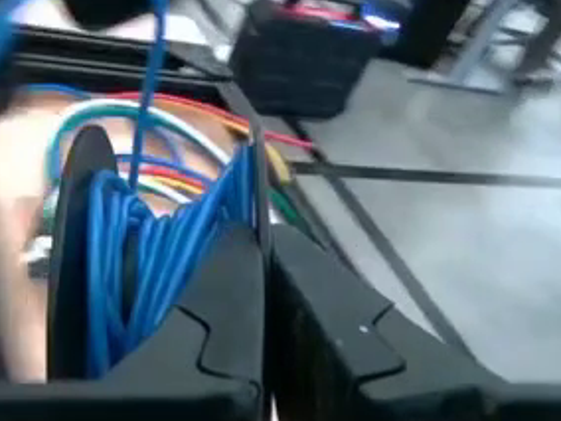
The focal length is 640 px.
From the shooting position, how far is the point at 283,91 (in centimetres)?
224.6

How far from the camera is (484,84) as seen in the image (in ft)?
11.181

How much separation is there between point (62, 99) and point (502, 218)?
211.6 centimetres

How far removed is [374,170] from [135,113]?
182.8cm

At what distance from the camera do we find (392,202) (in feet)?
7.174

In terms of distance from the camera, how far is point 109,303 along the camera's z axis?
113mm

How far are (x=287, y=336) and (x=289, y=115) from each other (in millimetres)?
2277

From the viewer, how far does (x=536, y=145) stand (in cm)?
307.1

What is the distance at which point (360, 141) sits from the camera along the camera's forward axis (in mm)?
2436

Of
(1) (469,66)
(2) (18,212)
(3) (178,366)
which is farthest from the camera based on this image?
(1) (469,66)

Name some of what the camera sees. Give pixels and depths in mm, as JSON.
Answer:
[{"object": "coil", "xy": [133, 253], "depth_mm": 117}]

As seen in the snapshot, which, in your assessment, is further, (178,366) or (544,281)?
(544,281)

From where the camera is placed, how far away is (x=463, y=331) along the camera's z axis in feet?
5.965

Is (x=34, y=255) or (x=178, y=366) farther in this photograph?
(x=34, y=255)

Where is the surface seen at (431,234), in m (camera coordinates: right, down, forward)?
(0.470, 0.069, 2.121)

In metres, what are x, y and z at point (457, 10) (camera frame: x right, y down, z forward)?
(0.834, -0.959, 3.089)

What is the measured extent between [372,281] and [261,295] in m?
1.763

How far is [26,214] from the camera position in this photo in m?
0.399
